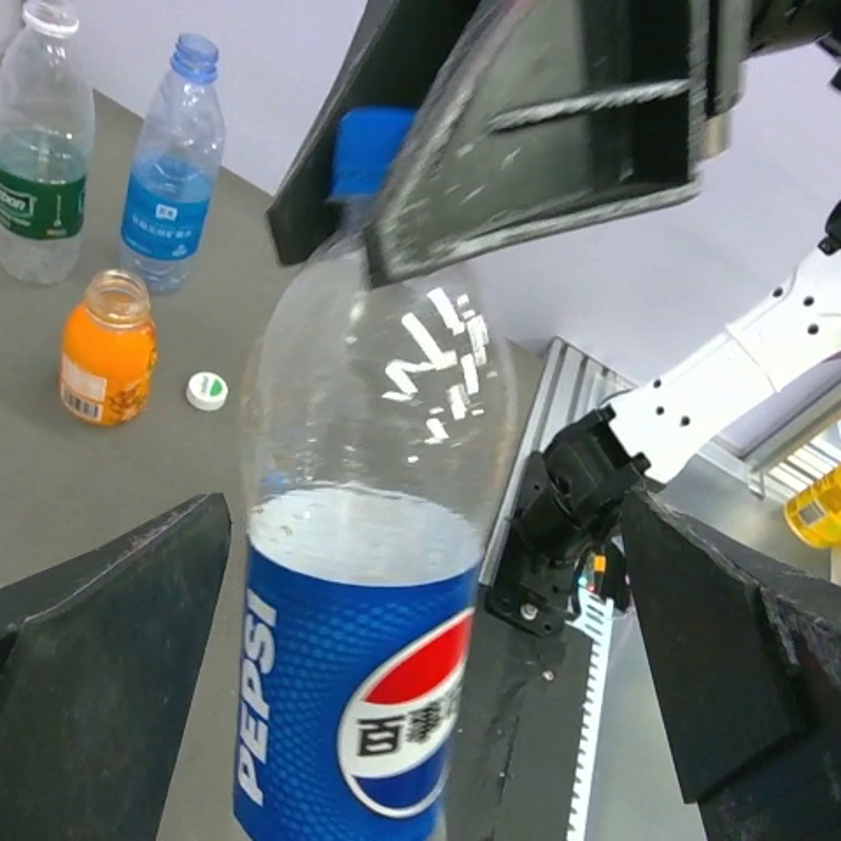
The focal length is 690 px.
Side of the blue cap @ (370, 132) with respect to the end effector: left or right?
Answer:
Confirmed: left.
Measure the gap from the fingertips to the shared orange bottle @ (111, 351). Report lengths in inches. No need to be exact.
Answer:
roughly 15 in
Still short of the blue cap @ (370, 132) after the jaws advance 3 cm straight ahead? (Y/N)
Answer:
Y
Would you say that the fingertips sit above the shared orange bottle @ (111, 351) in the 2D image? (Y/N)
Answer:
N.
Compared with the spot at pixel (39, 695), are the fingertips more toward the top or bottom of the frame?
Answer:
The fingertips are closer to the top edge than the spot at pixel (39, 695).
